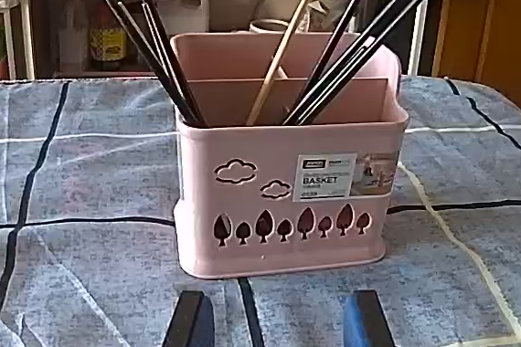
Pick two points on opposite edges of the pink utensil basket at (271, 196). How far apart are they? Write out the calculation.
True size ≈ 14.0 cm
Opposite edges: (178, 156), (398, 152)
Apparent size = √((398 - 178)² + (156 - 152)²) = 220 px
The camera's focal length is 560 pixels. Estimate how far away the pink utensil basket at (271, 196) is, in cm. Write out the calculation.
Depth = focal length × true size / apparent size = 560 × 14.0 / 220 = 35.6 cm
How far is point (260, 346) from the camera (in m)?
0.315
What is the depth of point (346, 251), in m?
0.393
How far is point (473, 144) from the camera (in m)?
0.578
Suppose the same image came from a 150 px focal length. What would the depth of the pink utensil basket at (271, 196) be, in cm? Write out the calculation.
Depth = focal length × true size / apparent size = 150 × 14.0 / 220 = 9.5 cm
